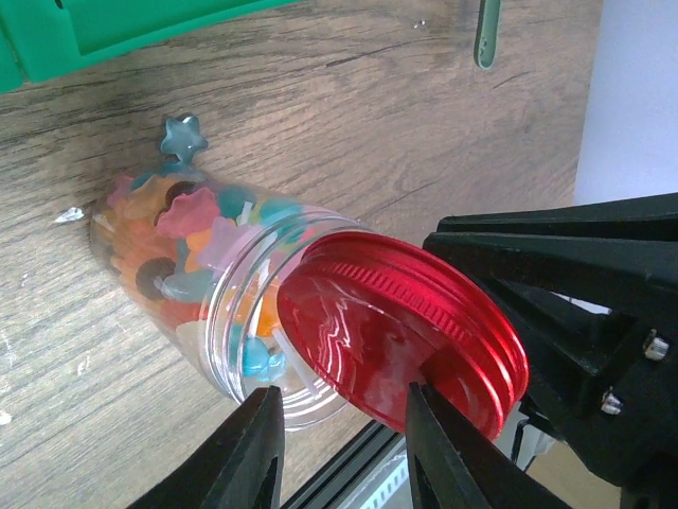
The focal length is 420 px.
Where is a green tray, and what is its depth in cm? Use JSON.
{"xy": [50, 37], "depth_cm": 11.4}
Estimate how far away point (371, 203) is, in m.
0.29
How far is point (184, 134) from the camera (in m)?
0.19
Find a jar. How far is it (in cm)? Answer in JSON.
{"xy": [281, 310], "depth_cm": 10.8}
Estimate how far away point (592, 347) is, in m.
0.12
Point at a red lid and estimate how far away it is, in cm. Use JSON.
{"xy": [377, 313], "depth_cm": 8.9}
